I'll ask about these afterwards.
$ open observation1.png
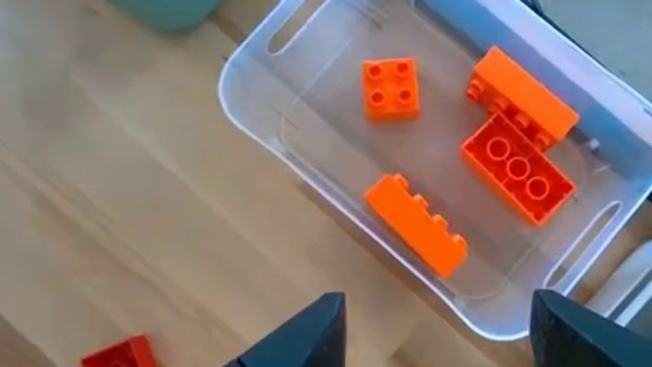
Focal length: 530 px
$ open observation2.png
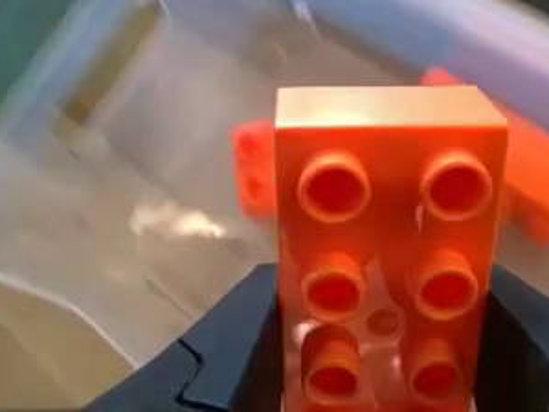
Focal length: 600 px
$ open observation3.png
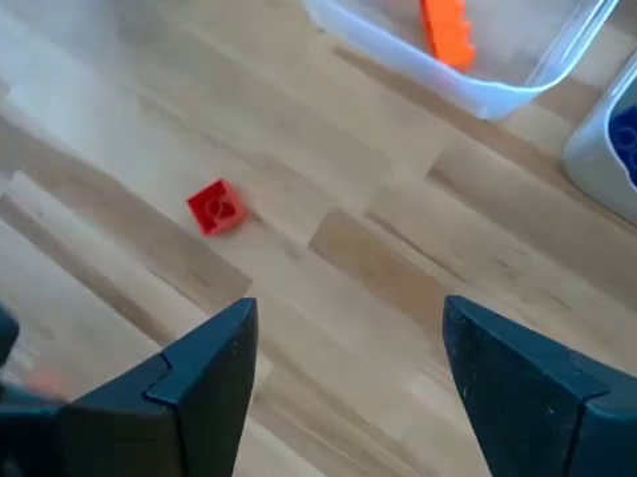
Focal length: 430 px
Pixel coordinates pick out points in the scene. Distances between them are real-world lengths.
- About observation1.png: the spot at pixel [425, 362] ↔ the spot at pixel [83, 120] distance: 10.5 inches
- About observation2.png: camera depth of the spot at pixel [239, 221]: 9.5 inches
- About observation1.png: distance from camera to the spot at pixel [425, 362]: 12.3 inches
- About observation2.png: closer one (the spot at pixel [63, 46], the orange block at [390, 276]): the orange block at [390, 276]
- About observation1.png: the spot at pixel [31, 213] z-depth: 14.0 inches
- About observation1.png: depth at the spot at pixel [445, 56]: 13.3 inches
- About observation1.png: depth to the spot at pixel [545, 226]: 12.5 inches
